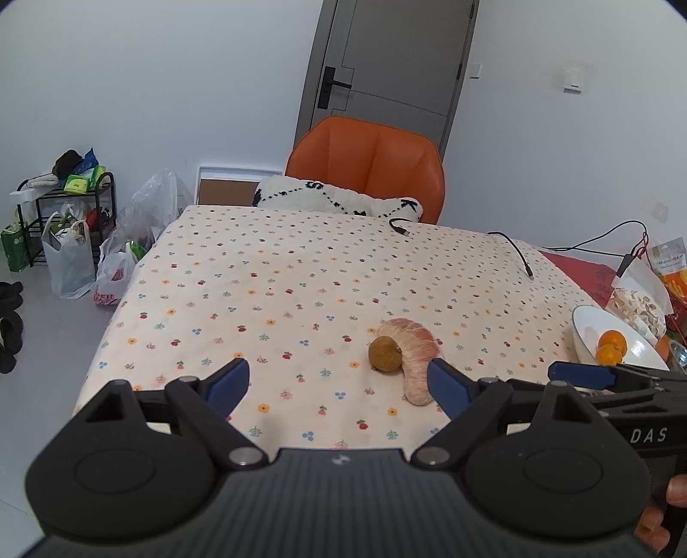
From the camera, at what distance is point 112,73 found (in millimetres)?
1051

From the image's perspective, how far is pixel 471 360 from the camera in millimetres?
278

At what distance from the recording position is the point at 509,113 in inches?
47.62

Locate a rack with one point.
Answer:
[70, 194]

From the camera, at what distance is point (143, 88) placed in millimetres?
1169

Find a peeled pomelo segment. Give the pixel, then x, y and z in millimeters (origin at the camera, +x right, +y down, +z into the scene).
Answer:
(414, 360), at (58, 58, 245)

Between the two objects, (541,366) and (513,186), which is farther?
(513,186)

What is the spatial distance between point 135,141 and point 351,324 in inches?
66.89

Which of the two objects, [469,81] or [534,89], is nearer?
[534,89]

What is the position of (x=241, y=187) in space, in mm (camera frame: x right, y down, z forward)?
(-500, -505, 1515)

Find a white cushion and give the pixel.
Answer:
(335, 199)

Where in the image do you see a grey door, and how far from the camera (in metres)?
[386,56], 1.380 metres

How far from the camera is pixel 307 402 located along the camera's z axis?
0.687 feet

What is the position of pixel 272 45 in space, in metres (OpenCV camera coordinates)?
(-0.345, -1.211, 1.242)

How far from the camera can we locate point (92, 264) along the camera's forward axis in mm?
1221

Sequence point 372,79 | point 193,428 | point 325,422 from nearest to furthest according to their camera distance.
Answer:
point 193,428 → point 325,422 → point 372,79

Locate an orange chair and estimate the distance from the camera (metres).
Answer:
(369, 163), 0.951 metres

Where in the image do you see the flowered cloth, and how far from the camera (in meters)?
(266, 274), 0.334 meters

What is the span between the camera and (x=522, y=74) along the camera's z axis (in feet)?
3.550

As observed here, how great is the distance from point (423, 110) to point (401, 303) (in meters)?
1.679

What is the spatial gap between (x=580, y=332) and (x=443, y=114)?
172.1 centimetres

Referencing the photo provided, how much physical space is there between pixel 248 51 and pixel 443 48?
3.544 ft

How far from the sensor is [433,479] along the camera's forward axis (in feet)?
0.170
